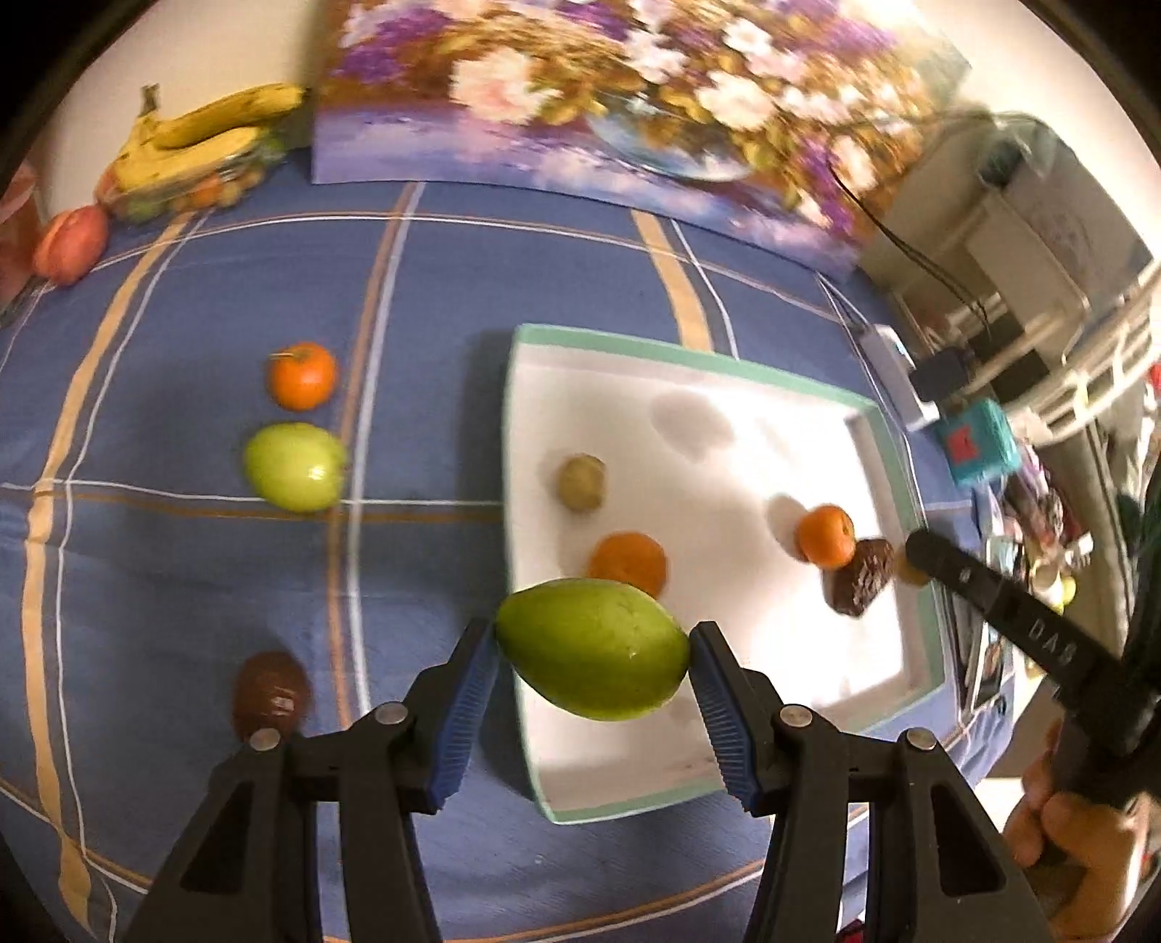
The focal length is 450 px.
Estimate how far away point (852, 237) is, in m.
0.38
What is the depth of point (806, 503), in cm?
27.4
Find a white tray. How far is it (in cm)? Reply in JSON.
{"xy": [715, 450], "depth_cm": 26.3}
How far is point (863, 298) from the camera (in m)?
0.46
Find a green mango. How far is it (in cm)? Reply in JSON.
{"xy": [599, 646], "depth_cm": 10.7}
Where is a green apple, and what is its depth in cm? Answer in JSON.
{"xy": [296, 463], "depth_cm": 15.5}
